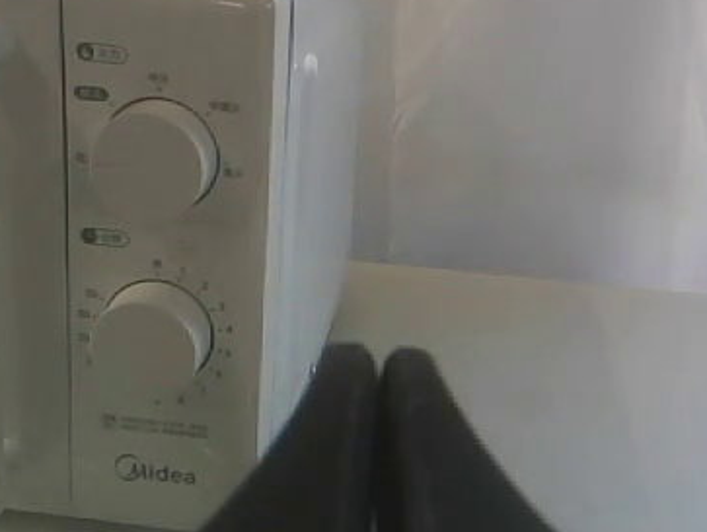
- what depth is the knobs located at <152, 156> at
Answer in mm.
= 362
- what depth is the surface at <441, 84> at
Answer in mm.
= 786
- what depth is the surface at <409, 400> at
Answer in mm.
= 102
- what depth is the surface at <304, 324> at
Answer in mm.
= 527
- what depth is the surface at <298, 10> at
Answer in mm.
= 380
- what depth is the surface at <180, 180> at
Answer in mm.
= 365
